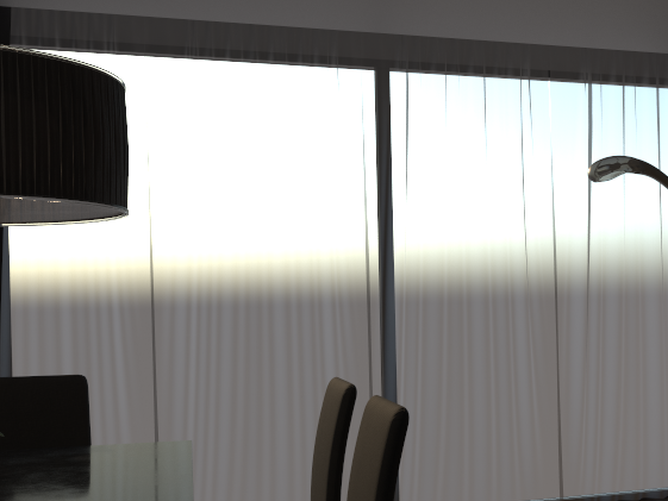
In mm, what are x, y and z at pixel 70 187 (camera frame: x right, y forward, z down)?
(-554, 2344, -132)

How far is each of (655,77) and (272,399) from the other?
2.88m

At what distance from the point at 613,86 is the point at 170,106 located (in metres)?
2.48

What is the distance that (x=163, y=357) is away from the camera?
532cm

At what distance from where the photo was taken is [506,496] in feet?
18.7

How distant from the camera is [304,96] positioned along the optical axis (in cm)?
553

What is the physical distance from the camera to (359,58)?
565 centimetres

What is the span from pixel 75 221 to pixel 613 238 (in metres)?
3.79

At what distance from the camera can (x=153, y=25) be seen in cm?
540

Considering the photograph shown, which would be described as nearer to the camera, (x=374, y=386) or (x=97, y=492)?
(x=97, y=492)

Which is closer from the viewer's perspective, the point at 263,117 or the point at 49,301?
the point at 49,301

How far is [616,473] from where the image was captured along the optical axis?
5819mm

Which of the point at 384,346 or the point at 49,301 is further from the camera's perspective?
the point at 384,346

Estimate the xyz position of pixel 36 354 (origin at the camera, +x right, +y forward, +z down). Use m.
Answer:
(-1.40, 5.21, 0.50)

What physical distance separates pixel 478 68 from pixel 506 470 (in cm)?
223

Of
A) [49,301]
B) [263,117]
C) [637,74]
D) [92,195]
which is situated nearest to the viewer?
[92,195]

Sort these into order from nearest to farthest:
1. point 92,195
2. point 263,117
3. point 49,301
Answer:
point 92,195 → point 49,301 → point 263,117

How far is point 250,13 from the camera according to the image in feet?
15.9

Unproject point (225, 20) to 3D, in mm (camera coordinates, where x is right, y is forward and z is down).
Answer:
(-483, 4985, -1050)

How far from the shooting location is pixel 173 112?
541cm

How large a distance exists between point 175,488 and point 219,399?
115 inches

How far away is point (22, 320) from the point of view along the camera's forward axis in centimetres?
517

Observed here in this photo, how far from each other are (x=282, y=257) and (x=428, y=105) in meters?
1.17
